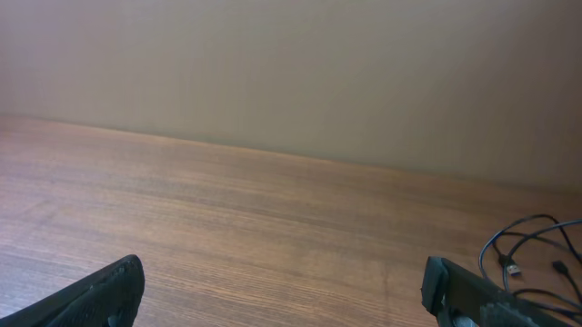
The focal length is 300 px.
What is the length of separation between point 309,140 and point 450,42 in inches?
12.40

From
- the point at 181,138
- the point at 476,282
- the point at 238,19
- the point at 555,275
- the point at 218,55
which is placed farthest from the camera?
the point at 181,138

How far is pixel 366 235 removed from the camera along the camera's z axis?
0.409m

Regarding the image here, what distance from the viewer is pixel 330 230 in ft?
1.357

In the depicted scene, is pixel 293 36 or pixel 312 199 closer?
pixel 312 199

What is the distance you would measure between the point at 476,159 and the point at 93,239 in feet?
2.198

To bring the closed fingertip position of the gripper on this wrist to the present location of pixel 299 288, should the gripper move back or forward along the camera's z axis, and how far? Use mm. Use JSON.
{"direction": "forward", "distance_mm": 224}

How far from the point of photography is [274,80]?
0.596 m

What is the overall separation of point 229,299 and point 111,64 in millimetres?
590

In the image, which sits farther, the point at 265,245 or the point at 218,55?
the point at 218,55

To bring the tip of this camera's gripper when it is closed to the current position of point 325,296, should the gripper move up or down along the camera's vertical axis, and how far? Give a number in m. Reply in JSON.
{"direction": "down", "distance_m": 0.107}

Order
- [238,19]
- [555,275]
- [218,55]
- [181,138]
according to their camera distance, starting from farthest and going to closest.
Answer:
[181,138] → [218,55] → [238,19] → [555,275]

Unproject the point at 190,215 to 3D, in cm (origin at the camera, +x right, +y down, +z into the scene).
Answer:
(-13.9, 7.6, 42.0)

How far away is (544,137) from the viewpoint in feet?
1.807

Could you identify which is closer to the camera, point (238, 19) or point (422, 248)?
point (422, 248)

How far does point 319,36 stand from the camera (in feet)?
1.794

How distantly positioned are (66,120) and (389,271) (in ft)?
2.622

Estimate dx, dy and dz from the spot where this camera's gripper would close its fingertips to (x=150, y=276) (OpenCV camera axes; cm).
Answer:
(-14.9, 8.9, 22.3)

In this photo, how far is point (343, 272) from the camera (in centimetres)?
34.6

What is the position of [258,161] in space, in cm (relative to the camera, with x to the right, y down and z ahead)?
(-6.0, -0.3, 60.0)

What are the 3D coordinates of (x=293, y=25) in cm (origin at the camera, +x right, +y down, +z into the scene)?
(1.0, -25.4, 54.6)

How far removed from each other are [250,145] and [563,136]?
611mm

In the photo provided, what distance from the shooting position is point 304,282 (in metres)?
0.326

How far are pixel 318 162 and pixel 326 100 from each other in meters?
0.127

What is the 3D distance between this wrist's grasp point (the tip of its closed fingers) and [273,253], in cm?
28.1

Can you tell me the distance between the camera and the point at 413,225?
0.437m

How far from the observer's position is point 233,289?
31.1cm
